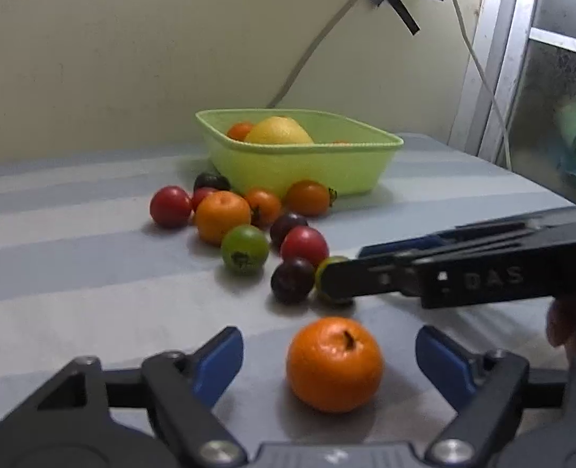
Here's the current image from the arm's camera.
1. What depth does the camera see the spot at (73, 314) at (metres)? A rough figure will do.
0.20 metres
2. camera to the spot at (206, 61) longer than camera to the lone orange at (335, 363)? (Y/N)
Y
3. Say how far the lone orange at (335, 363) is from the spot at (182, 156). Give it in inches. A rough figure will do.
15 inches
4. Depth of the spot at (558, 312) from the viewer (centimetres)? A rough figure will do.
15 centimetres
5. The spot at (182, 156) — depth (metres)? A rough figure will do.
0.45 metres
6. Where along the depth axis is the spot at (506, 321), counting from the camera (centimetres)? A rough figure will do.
23 centimetres
